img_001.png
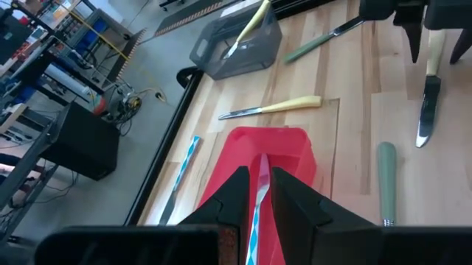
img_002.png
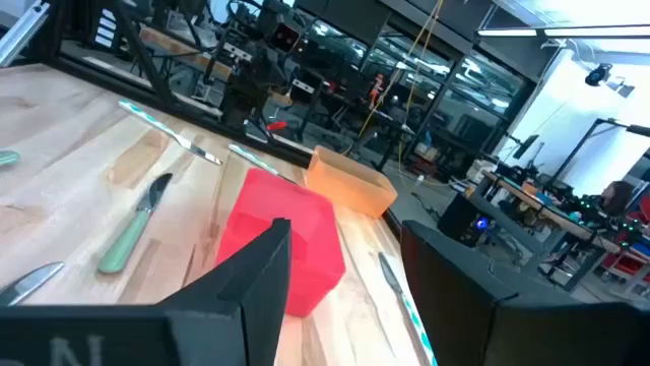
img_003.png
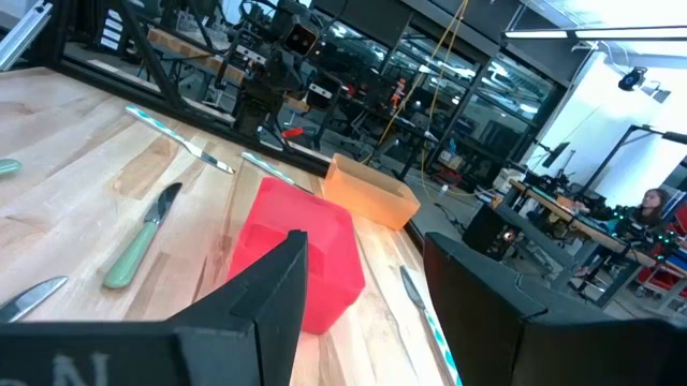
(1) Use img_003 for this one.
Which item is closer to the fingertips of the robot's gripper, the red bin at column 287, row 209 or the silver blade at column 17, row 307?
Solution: the silver blade
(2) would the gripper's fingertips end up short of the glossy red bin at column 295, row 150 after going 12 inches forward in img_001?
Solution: no
